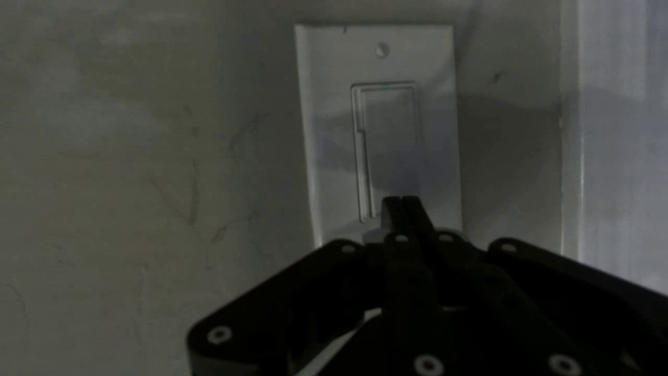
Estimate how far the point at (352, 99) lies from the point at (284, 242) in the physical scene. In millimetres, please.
It's about 81 mm.

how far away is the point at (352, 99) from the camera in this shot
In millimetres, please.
Maybe 193 mm.

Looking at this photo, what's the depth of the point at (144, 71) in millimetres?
Approximately 177 mm.

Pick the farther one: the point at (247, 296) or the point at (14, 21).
The more distant is the point at (14, 21).

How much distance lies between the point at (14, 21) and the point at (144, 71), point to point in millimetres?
Approximately 54 mm.

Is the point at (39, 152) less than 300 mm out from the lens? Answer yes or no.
Yes

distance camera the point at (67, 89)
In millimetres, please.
171 mm.

